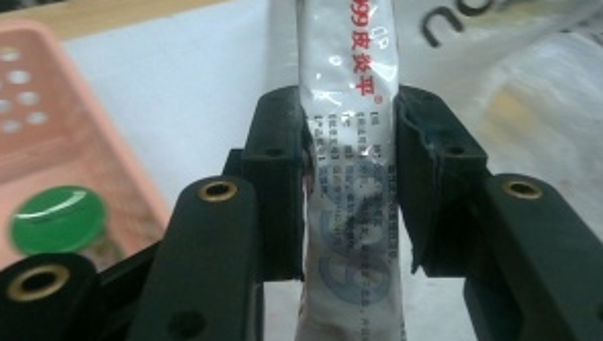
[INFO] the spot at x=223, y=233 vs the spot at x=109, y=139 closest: The spot at x=223, y=233.
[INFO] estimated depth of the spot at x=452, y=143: 0.077 metres.
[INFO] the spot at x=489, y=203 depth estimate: 0.068 metres.
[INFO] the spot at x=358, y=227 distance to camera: 0.093 metres.
